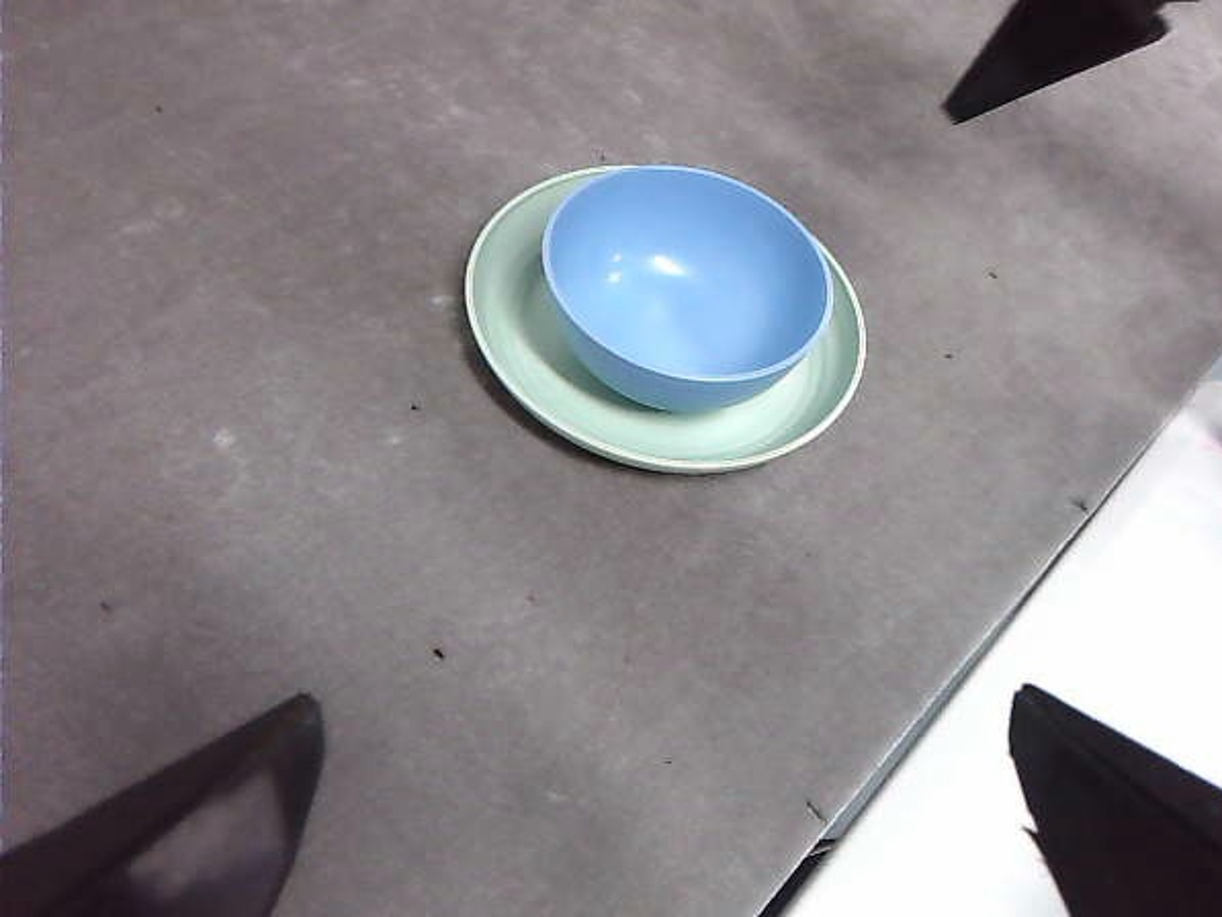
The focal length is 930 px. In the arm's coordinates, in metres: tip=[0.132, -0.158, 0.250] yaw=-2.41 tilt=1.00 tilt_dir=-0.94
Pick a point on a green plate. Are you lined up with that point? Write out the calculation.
Green plate: pixel (516, 316)
Where the gripper would land, going straight down: below the image
Error right in the image ≈ -0.045 m
Error up in the image ≈ 0.296 m
Image right, in the arm's axes = (cos(yaw), sin(yaw)) = (cos(-2.41), sin(-2.41)) = (-0.744, -0.668)
Image up, in the arm's axes = (-sin(yaw), cos(yaw)) = (0.668, -0.744)
Move = error right * image right + error up * image up = -0.045 * (-0.744, -0.668) + 0.296 * (0.668, -0.744) = (0.231, -0.190) m
Goal = tip + move = (0.132, -0.158) + (0.231, -0.190) = (0.363, -0.348) m
Distance to move = sqrt(0.231^2 + (-0.190)^2) = 0.299 m
Lined up (within 0.02 m)? 0.299 >= 0.02, so no
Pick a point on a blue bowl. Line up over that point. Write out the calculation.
Blue bowl: pixel (688, 281)
Where the gripper would land, going straight down: below the image
Error right in the image ≈ 0.043 m
Error up in the image ≈ 0.337 m
Image right, in the arm's axes = (cos(yaw), sin(yaw)) = (cos(-2.41), sin(-2.41)) = (-0.744, -0.668)
Image up, in the arm's axes = (-sin(yaw), cos(yaw)) = (0.668, -0.744)
Move = error right * image right + error up * image up = 0.043 * (-0.744, -0.668) + 0.337 * (0.668, -0.744) = (0.193, -0.279) m
Goal = tip + move = (0.132, -0.158) + (0.193, -0.279) = (0.325, -0.437) m
Distance to move = sqrt(0.193^2 + (-0.279)^2) = 0.339 m
Lined up to begin with (within 0.02 m)? 0.339 >= 0.02, so no
